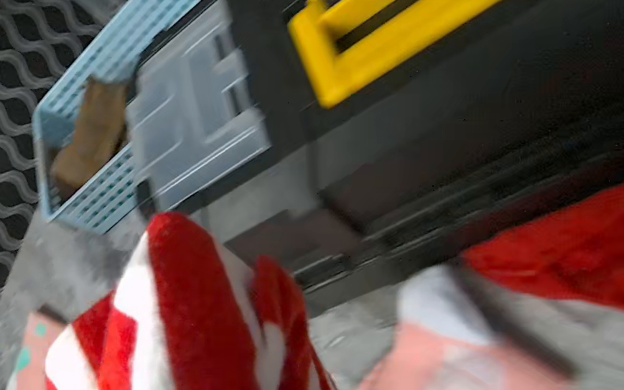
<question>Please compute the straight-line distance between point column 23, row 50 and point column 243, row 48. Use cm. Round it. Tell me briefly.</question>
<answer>59 cm</answer>
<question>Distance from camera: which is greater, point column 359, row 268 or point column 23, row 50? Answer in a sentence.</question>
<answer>Point column 23, row 50 is further.</answer>
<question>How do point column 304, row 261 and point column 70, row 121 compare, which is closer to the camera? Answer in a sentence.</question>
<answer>Point column 304, row 261 is closer to the camera.</answer>
